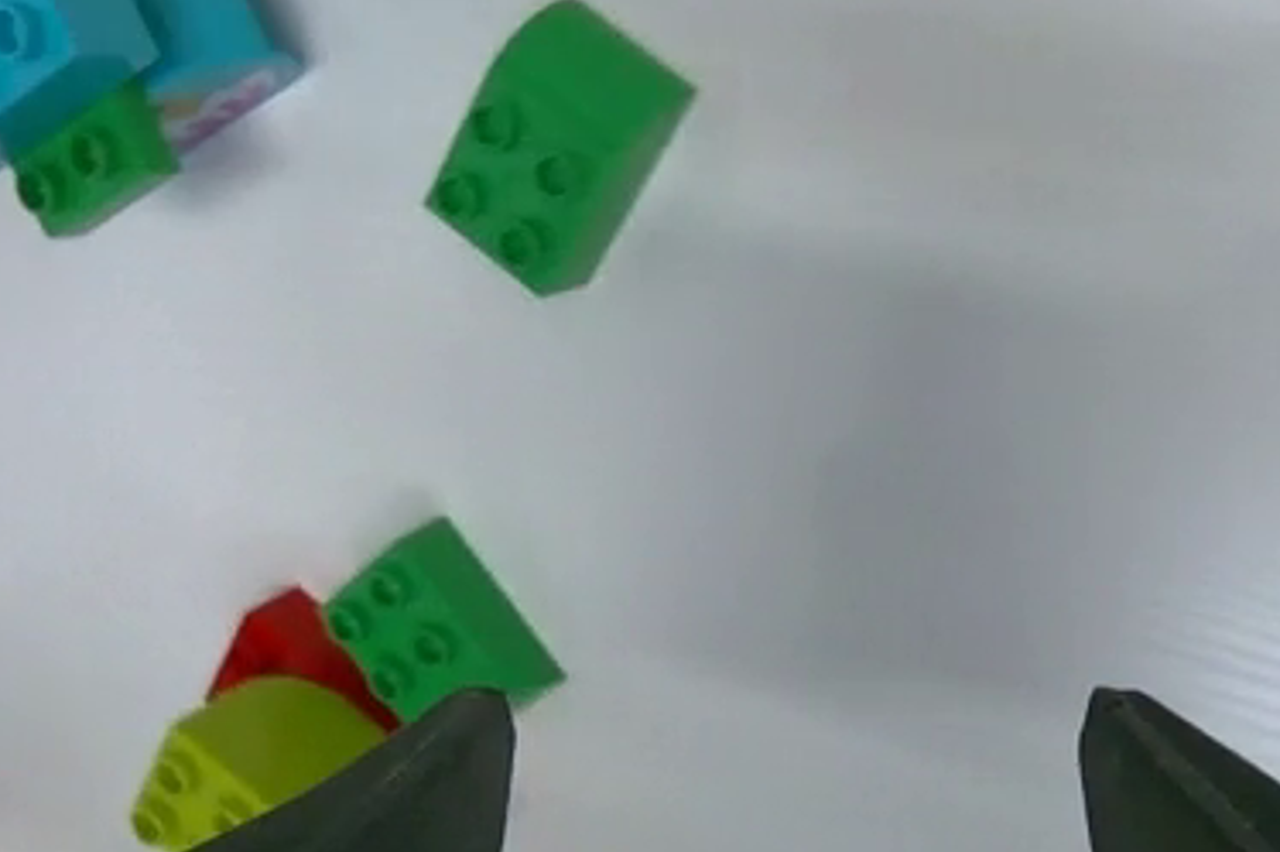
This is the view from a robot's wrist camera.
<question>If the green brick seen at (569, 124) started tipping sideways toward the yellow-green lego seen at (251, 751), which side of the green brick seen at (569, 124), right or left as the camera sees it, would need a brace?</question>
<answer>left</answer>
<question>Is pulling the yellow-green lego seen at (251, 751) to the right in the photo a way to move it away from the green brick seen at (569, 124)?</question>
<answer>no</answer>
<question>Scrolling through this picture from its upper end, which of the green brick seen at (569, 124) or the yellow-green lego seen at (251, 751) do you come across first?</question>
<answer>the green brick</answer>
